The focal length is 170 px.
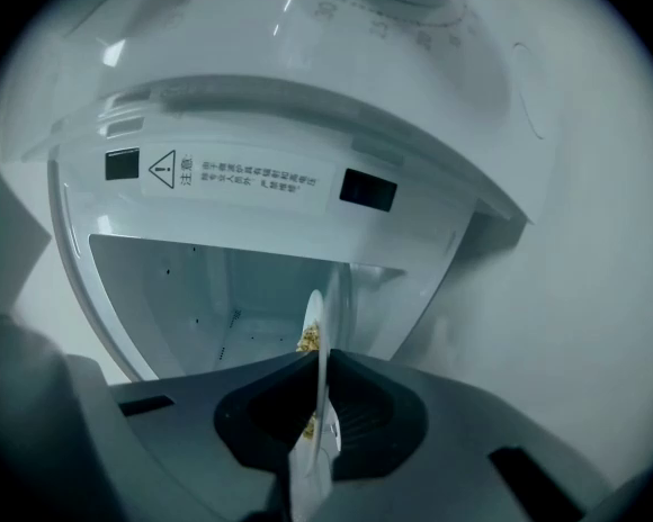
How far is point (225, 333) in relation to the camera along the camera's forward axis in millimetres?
317

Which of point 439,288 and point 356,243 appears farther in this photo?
point 439,288

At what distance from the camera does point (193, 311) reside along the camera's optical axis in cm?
22.0

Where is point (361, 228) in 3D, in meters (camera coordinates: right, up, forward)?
(0.015, 0.014, 0.071)

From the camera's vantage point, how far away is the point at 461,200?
2.60 inches

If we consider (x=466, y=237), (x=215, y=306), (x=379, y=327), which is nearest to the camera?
(x=466, y=237)

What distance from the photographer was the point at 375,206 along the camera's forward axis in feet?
0.218

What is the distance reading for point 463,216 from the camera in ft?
0.234

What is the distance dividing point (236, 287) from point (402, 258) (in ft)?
1.212

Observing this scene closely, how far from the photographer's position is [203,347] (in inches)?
9.21

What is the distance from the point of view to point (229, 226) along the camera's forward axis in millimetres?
64

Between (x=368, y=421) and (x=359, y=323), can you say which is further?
(x=359, y=323)

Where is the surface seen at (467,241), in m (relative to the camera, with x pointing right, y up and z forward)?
(0.090, 0.014, 0.090)

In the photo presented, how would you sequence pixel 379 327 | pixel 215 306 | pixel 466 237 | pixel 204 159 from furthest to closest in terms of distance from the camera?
pixel 215 306, pixel 379 327, pixel 466 237, pixel 204 159

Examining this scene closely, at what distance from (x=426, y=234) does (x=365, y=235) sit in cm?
3.1

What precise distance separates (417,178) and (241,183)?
68 millimetres

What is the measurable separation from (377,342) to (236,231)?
0.121m

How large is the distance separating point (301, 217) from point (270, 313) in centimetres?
37.6

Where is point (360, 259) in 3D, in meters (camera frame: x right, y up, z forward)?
(0.016, 0.001, 0.077)

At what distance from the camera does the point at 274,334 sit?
359 millimetres

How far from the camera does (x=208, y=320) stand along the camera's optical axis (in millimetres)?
262

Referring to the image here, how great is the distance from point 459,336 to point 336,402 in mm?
90

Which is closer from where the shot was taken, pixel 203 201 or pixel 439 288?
pixel 203 201
